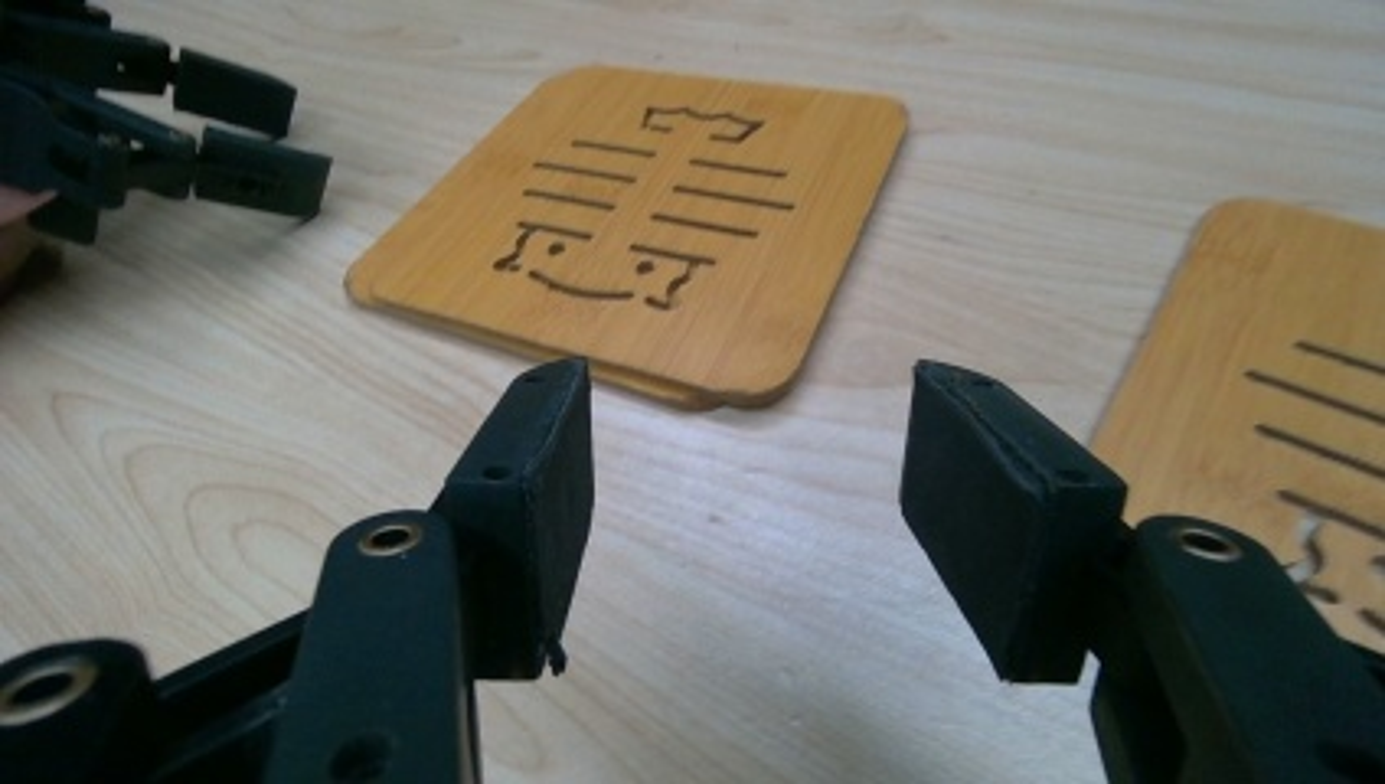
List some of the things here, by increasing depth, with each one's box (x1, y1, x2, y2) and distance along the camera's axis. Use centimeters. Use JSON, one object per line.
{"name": "wooden coaster", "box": [1094, 203, 1385, 653], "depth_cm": 16.2}
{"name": "wooden coaster", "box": [346, 69, 905, 408], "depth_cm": 21.4}

